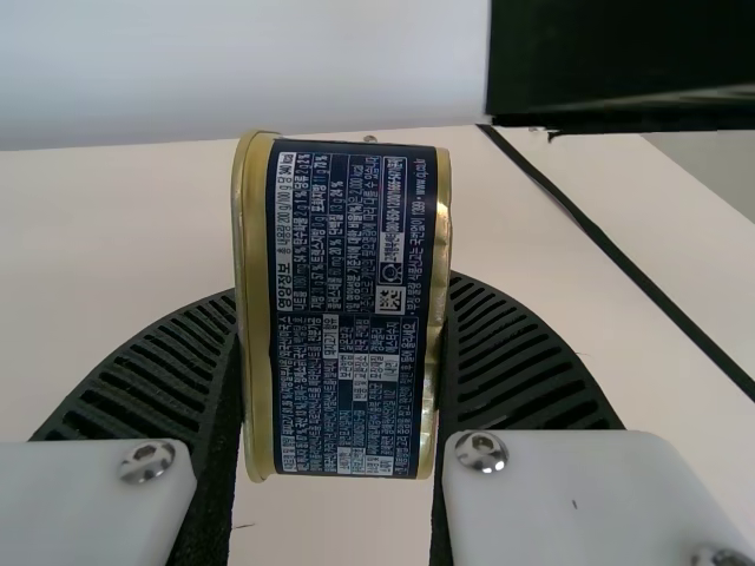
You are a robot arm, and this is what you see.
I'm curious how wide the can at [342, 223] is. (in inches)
about 1.8 inches
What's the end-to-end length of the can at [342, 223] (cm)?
about 8.0 centimeters
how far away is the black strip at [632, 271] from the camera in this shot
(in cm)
about 46.4 centimeters
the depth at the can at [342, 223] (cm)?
about 9.9 centimeters
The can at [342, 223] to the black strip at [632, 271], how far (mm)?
about 452 millimeters
